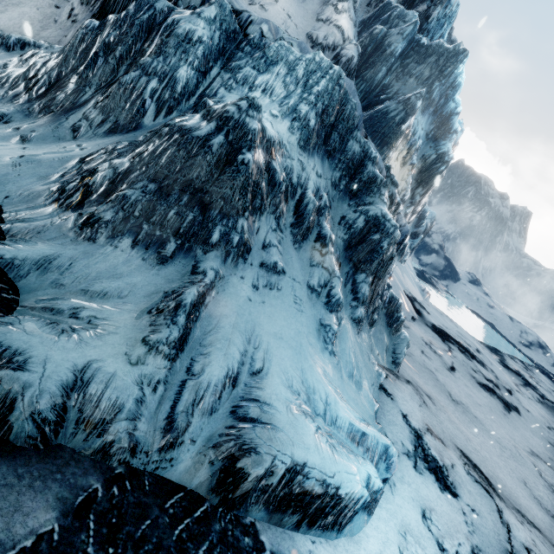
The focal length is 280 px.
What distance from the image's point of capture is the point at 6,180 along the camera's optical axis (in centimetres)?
427

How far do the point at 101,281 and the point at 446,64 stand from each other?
25.6 meters

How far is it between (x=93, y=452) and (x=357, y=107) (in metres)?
8.50

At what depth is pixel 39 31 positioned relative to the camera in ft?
22.3

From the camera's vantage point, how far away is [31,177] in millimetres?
4441

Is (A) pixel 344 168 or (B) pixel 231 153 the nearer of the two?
(B) pixel 231 153

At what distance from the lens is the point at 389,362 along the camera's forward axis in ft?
25.0

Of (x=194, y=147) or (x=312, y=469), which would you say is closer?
(x=312, y=469)

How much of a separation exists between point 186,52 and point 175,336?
19.2 ft

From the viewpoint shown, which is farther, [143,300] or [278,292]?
[278,292]

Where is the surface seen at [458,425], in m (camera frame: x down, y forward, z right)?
(4.10, 7.66, 5.01)

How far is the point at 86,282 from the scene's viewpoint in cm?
350

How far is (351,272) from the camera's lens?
677cm

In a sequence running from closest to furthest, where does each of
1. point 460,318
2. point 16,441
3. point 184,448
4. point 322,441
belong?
point 16,441
point 184,448
point 322,441
point 460,318

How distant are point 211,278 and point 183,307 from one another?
2.65 ft

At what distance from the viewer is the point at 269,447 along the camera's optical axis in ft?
9.80

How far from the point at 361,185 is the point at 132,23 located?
6043 mm

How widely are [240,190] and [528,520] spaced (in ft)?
29.4

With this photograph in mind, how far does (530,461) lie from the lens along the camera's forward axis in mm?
8367

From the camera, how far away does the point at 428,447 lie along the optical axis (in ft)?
18.2

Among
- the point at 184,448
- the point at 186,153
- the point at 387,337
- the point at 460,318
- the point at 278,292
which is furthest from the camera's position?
the point at 460,318

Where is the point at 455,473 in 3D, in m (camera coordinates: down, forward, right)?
(3.84, 5.43, 3.50)

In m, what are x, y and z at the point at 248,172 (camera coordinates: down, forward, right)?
(-1.61, 4.27, -0.43)
